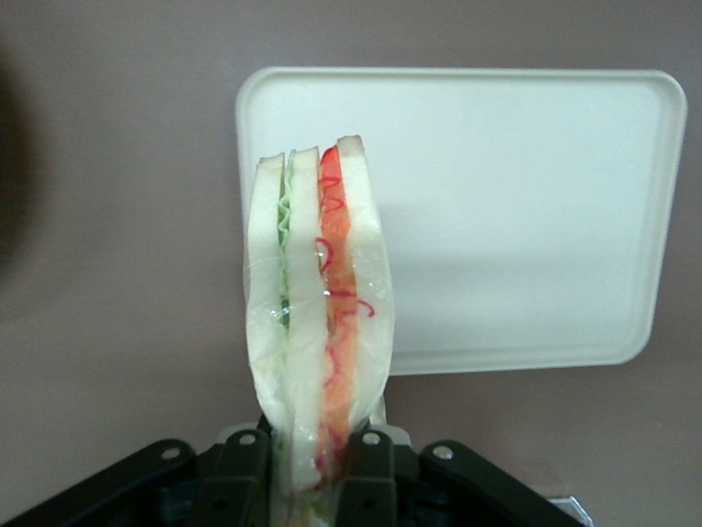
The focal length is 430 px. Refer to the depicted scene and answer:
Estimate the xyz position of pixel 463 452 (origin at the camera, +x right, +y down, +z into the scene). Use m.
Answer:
(0.028, 0.047, 0.109)

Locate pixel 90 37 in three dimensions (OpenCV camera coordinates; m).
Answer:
(-0.202, -0.177, 0.324)

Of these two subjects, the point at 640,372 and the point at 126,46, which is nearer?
the point at 126,46

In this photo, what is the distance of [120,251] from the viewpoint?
1.187 ft

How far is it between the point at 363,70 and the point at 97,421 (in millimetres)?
394

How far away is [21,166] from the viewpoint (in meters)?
0.34

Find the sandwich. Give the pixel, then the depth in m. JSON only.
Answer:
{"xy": [318, 309], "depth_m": 0.139}

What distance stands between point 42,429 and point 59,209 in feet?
0.68

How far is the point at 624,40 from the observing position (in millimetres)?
356

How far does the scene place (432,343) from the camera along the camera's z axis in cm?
40.3

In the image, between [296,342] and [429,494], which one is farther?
[296,342]

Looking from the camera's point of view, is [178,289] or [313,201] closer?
[313,201]

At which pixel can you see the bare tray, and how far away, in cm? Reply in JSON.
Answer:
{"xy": [514, 210], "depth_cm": 38.1}

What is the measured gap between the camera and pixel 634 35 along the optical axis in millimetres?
356

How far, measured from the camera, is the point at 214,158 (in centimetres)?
35.2

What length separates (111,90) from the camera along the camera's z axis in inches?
13.13

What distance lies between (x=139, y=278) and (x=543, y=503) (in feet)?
1.18

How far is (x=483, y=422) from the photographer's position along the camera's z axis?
16.87 inches

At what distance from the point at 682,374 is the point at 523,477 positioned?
19.4cm
